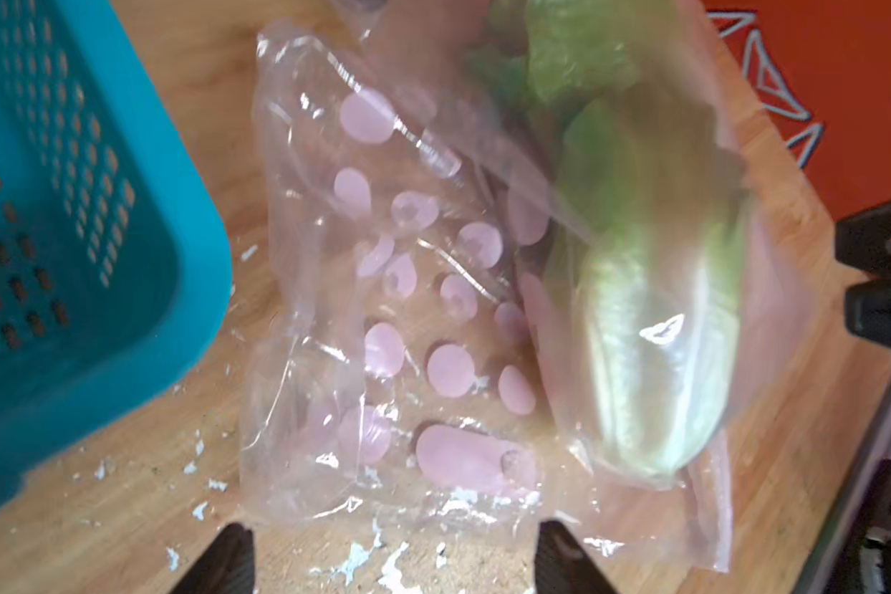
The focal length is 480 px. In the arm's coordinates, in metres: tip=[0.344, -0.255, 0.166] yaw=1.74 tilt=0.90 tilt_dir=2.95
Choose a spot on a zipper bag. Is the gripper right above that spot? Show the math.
Zipper bag: pixel (365, 304)
Spot straight below the gripper: (268, 499)
Gap right in the picture ≈ 0.043 m
Gap up in the picture ≈ 0.088 m
Picture right, in the arm's axes = (cos(yaw), sin(yaw)) = (cos(1.74), sin(1.74)) = (-0.168, 0.986)
Picture up, in the arm's axes = (-sin(yaw), cos(yaw)) = (-0.986, -0.168)
Move = gap right × picture right + gap up × picture up = 0.043 × (-0.168, 0.986) + 0.088 × (-0.986, -0.168) = (-0.094, 0.028) m
Target = tip + move = (0.344, -0.255) + (-0.094, 0.028) = (0.250, -0.227) m
Distance to move = √((-0.094)² + 0.028²) = 0.098 m
Lined up (within 0.02 m)? 0.098 ≥ 0.02, so no
